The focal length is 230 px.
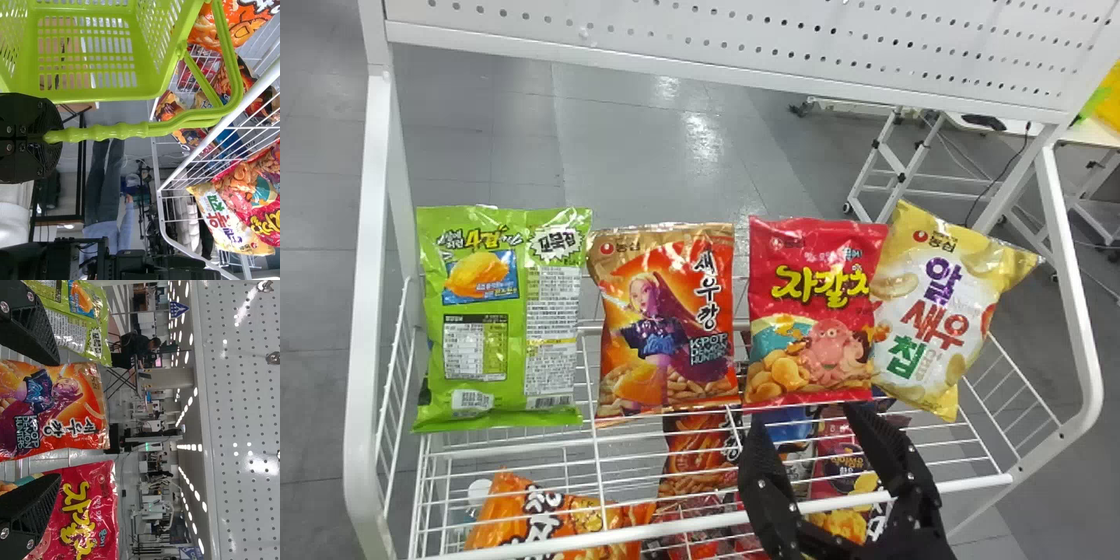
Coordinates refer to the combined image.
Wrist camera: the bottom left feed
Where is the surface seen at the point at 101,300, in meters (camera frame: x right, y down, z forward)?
(-0.077, -0.241, 0.464)

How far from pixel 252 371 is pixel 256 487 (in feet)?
0.679

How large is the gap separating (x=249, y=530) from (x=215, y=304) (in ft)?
1.360

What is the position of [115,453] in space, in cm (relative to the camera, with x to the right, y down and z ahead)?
(-43.8, 60.3, 423.0)

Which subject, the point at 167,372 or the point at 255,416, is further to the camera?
the point at 167,372

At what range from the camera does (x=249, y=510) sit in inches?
15.04

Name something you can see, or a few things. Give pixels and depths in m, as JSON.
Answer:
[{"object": "Gkobukchip", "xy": [72, 330], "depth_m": 0.397}]

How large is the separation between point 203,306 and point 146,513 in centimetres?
675.3

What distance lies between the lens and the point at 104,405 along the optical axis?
44.0cm

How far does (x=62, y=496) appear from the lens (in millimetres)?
375

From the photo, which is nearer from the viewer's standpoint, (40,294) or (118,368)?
(40,294)

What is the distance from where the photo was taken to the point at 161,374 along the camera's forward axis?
579.6cm

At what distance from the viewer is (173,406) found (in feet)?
19.948

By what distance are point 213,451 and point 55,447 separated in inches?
10.44

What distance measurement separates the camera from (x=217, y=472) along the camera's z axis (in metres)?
0.394

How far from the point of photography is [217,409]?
1.338ft

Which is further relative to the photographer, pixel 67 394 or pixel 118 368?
pixel 118 368

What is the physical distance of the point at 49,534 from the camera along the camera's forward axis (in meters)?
0.342
